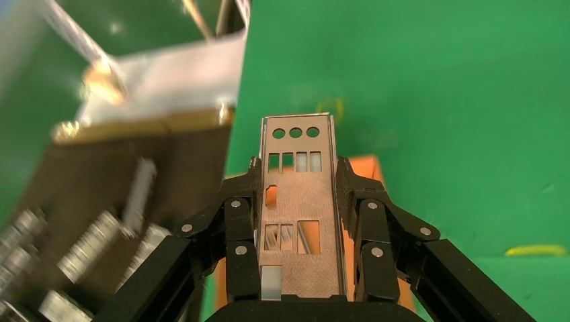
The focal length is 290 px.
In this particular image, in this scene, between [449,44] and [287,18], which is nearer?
[449,44]

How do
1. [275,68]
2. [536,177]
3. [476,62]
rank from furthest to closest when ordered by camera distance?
[275,68], [476,62], [536,177]

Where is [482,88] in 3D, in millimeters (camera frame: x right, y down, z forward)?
(256, -100, 377)

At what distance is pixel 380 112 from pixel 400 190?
11.4 centimetres

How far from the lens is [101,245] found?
0.469 metres

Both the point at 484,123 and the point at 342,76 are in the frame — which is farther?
the point at 342,76

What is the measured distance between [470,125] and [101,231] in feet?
1.853

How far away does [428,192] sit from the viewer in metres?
0.338

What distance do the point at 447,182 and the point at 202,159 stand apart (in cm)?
37.9

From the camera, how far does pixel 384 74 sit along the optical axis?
0.420 m

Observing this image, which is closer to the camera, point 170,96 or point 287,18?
point 287,18

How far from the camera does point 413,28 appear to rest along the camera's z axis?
1.448 ft

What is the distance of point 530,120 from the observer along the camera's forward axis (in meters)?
0.347

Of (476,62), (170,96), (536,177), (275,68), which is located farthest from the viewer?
(170,96)

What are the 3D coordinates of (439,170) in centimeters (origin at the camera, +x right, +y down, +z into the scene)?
(18.3, 0.7, 34.6)

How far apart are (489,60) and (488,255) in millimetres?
262

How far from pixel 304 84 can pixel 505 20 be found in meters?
0.297

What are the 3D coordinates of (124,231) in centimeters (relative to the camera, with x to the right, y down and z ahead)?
(-26.4, 11.0, 47.6)

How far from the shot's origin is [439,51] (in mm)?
414

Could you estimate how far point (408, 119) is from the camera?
1.258 feet

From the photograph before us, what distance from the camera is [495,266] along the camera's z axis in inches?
11.50

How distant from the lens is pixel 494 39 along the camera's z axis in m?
0.401

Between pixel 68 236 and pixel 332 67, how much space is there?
21.02 inches
